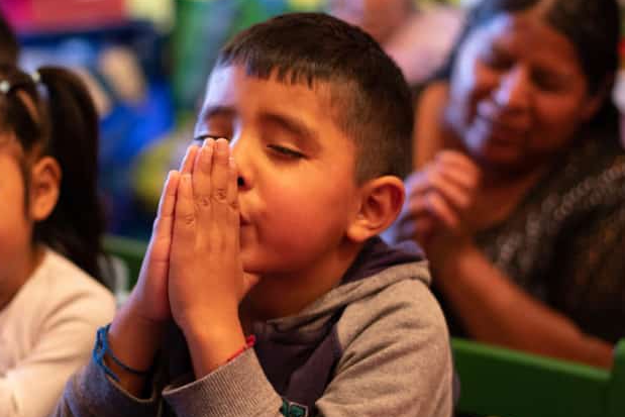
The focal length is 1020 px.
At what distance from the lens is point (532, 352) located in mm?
1484

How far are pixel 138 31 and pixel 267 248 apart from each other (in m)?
3.05

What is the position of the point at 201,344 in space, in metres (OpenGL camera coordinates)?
(-0.09, -0.11, -0.82)

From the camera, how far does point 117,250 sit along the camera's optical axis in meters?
1.43

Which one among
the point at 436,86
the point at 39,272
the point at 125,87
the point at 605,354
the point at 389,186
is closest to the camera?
the point at 389,186

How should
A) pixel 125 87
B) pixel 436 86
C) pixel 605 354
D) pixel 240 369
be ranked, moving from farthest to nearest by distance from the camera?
pixel 125 87 > pixel 436 86 > pixel 605 354 > pixel 240 369

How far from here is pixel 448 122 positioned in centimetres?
166

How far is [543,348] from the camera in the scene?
1.47m

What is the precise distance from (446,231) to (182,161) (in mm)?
715

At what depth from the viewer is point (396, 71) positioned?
1.01 metres

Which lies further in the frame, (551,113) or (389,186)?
(551,113)

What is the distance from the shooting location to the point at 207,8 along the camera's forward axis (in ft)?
11.7

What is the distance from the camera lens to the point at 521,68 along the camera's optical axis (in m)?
1.52

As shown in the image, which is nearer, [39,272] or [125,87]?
[39,272]

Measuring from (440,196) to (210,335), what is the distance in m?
0.66

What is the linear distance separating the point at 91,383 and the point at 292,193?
240 millimetres

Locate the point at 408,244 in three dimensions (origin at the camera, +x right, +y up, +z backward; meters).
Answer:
(0.10, -0.04, -1.03)

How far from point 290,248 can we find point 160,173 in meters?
2.64

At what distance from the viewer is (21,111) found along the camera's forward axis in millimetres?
1178

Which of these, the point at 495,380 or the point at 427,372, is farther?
the point at 495,380

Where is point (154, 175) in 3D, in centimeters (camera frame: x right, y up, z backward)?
(-55, 12, -351)

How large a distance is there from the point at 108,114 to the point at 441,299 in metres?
2.12

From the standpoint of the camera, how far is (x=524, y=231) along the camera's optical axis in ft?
5.05
